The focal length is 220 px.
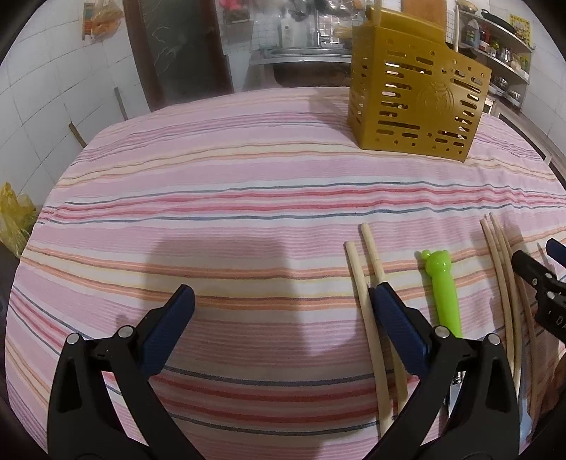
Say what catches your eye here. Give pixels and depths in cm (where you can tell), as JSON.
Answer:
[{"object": "yellow bag", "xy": [14, 219]}, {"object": "dark door", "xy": [177, 46]}, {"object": "green-handled utensil", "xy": [442, 287], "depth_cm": 10.1}, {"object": "mustard-yellow slotted utensil holder", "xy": [414, 103], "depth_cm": 15.9}]

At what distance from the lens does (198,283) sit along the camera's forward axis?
124 millimetres

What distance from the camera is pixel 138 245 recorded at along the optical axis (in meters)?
0.143

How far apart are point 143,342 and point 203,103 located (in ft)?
1.226

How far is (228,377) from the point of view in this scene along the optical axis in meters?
0.089

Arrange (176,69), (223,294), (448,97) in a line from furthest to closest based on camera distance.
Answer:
1. (176,69)
2. (448,97)
3. (223,294)

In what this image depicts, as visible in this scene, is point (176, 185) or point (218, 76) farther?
point (218, 76)

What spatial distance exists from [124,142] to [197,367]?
33.6 centimetres

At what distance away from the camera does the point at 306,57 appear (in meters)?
0.686

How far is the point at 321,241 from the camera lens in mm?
139

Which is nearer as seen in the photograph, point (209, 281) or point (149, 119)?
point (209, 281)

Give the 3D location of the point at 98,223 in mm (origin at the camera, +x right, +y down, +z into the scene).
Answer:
(-183, -2, 159)

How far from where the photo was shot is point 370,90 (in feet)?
0.520

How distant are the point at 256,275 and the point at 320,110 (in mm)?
240

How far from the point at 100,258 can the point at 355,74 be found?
1.001 ft

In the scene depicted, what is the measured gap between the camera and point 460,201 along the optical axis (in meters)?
0.151

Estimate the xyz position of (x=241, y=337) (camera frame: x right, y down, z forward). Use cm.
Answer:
(-2.2, 5.9, 10.3)

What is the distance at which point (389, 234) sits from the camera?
13.8 cm
